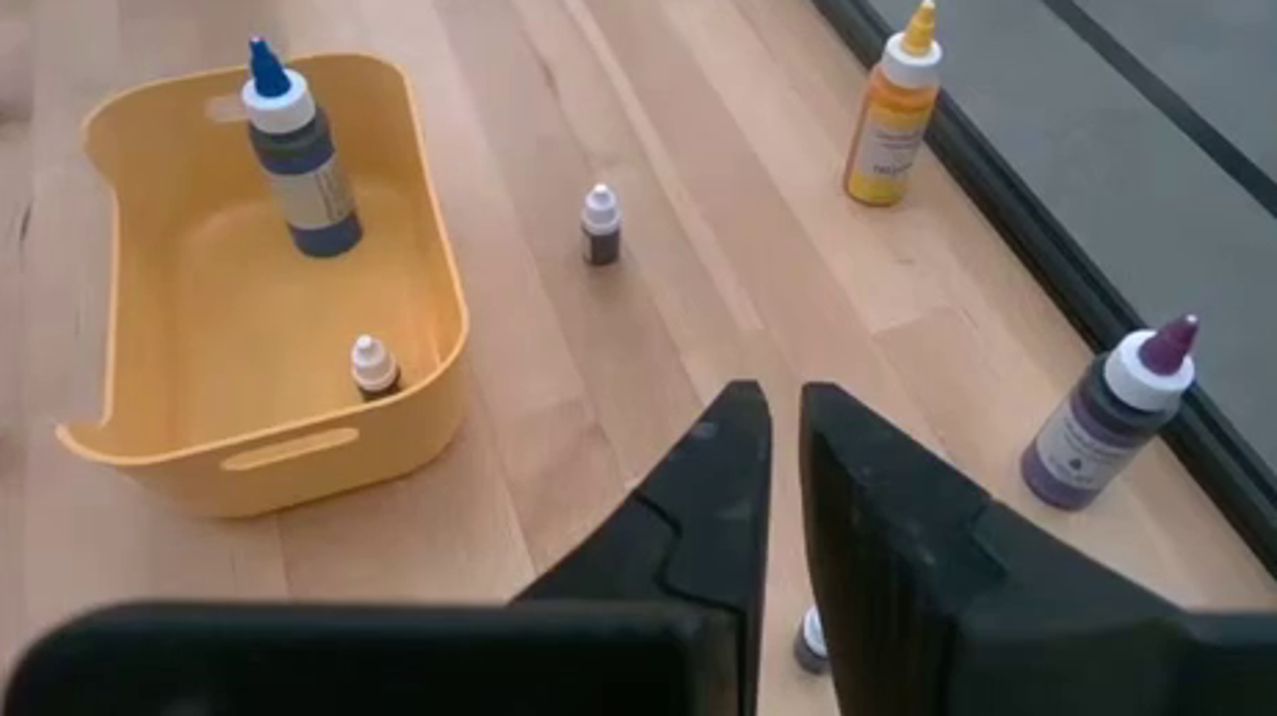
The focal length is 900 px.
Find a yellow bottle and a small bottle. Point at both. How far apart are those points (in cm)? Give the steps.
Yellow bottle: at (902, 78), depth ≈ 43.8 cm
Small bottle: at (1123, 402), depth ≈ 33.3 cm
Difference in the image plane ≈ 15.6 cm
Depth difference = 43.8 - 33.3 = 10.5 cm
Total distance = √(difference in the image plane² + depth difference²) = √(15.6² + 10.5²) = 18.8 cm
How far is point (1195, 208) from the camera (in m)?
1.665
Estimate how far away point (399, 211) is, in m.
0.468
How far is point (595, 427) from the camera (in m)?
0.404
